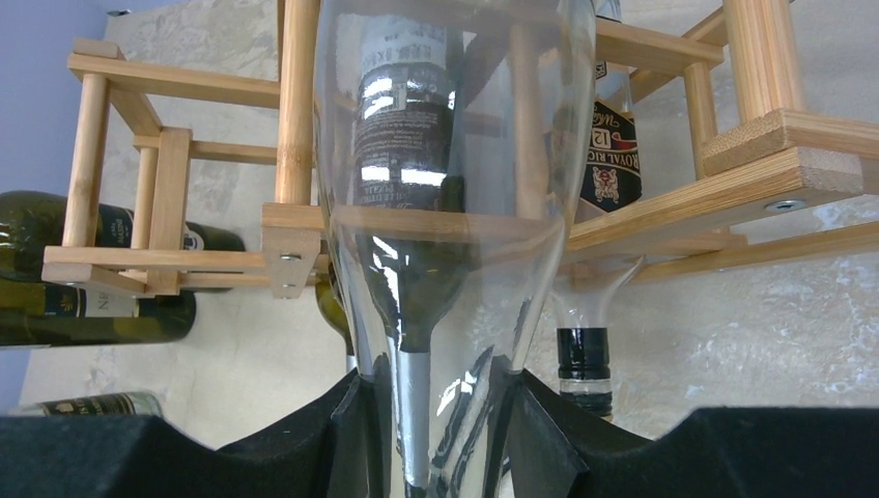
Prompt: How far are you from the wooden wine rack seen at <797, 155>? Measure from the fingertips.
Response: 4.2 in.

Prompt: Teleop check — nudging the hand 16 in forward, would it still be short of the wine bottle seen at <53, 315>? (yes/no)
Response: No.

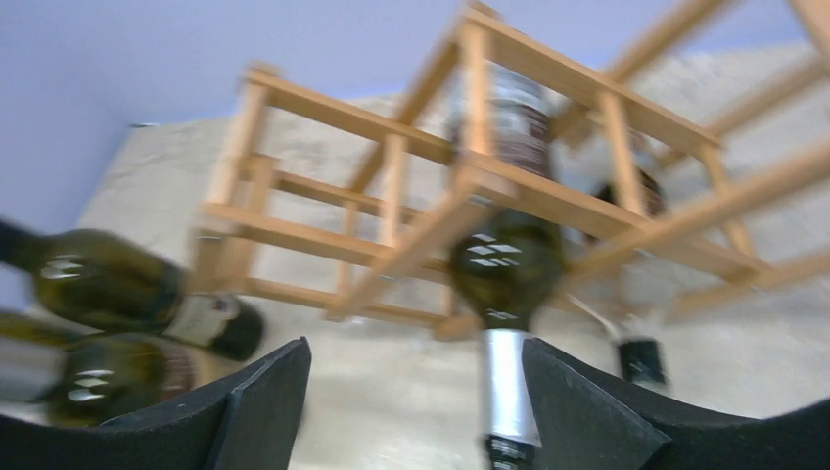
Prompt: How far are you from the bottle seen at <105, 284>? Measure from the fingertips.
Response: 11.4 in.

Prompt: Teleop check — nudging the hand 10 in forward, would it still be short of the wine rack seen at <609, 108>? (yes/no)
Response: No.

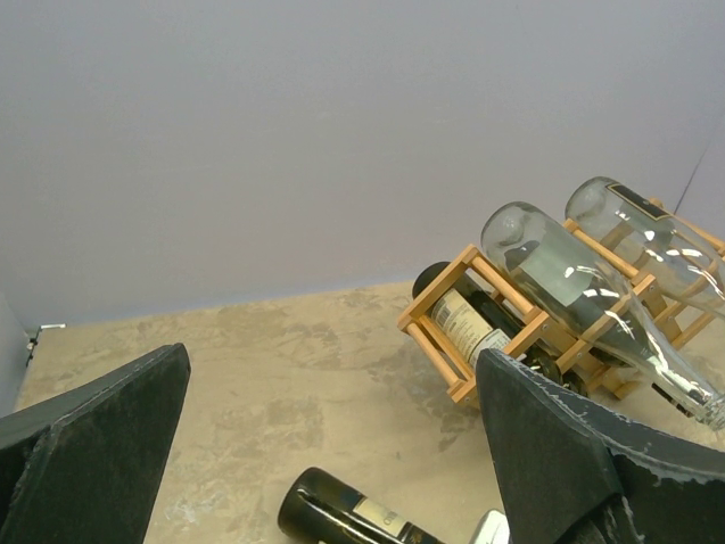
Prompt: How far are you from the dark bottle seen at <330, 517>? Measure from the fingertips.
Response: 15.1 in.

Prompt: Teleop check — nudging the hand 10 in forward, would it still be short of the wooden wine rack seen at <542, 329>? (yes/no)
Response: No.

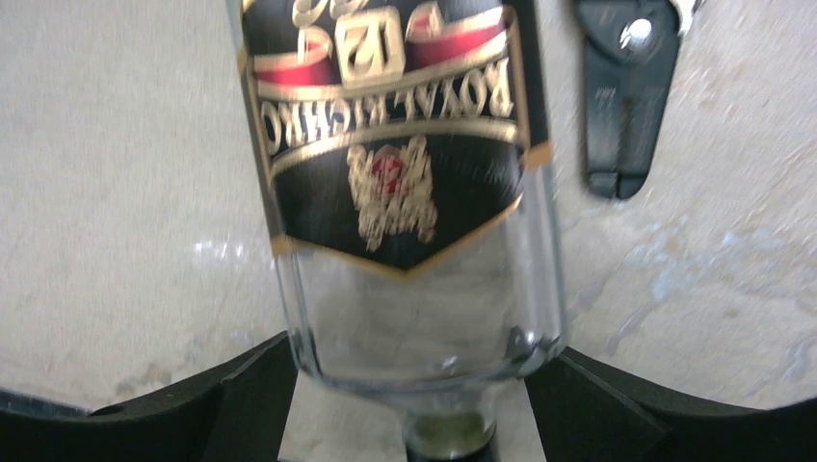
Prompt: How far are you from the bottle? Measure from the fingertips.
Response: 3.7 in.

